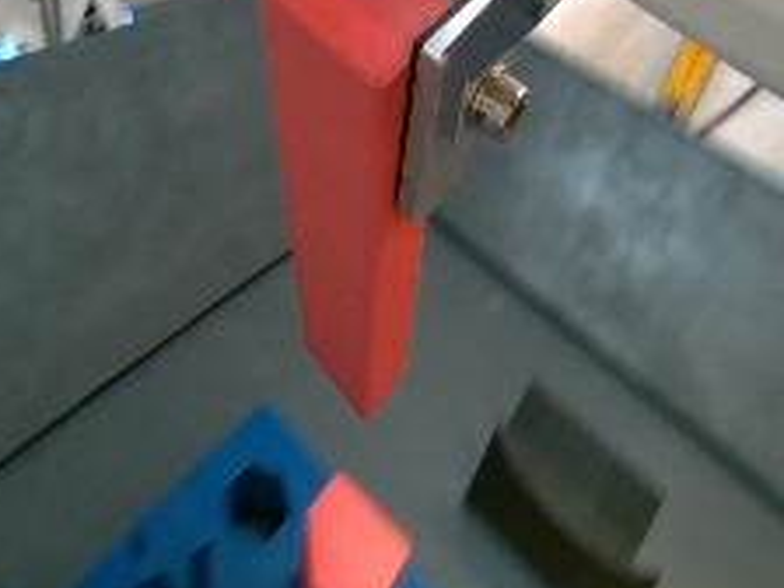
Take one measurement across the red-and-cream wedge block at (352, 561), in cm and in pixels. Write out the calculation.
Real size ≈ 5.7 cm
Opposite edges: (301, 557), (405, 567)
Apparent size = √((405 − 301)² + (567 − 557)²) = 104 px
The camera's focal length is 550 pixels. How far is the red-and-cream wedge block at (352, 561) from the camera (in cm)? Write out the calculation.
Depth = focal length × real size / apparent size = 550 × 5.7 / 104 = 30.1 cm
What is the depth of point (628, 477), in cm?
44.5
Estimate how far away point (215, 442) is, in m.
0.438
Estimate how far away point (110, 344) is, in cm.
45.1
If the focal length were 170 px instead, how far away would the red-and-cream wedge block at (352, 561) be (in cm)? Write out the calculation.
Depth = focal length × real size / apparent size = 170 × 5.7 / 104 = 9.3 cm
